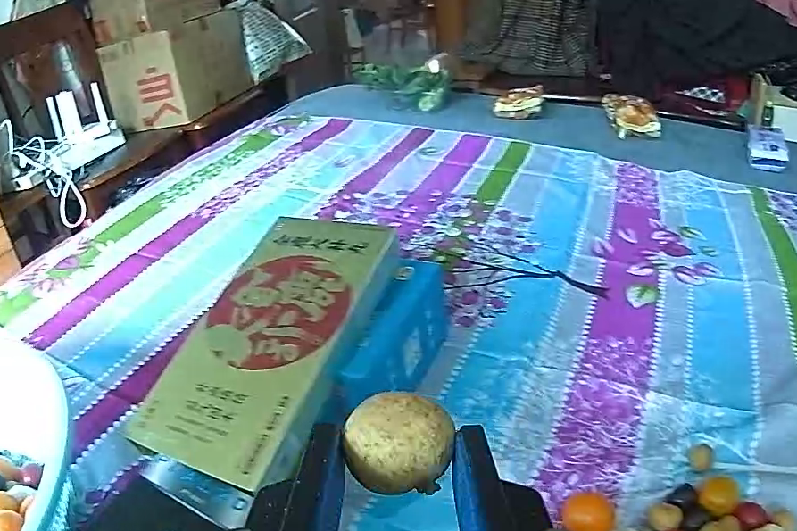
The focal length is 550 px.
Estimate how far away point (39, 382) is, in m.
0.367
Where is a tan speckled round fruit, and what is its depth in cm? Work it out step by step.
Location: (398, 442)
Opposite edges: (398, 392), (398, 493)
Apparent span = 493 - 392 = 101 px
Real span ≈ 2.2 cm
Depth = focal length * real span / apparent span = 550 * 2.2 / 101 = 12.0 cm
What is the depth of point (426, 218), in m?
0.759
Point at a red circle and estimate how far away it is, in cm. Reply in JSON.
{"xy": [276, 351], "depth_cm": 37.9}
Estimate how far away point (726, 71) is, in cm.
123.0
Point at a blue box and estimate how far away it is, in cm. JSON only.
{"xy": [401, 333], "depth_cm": 44.8}
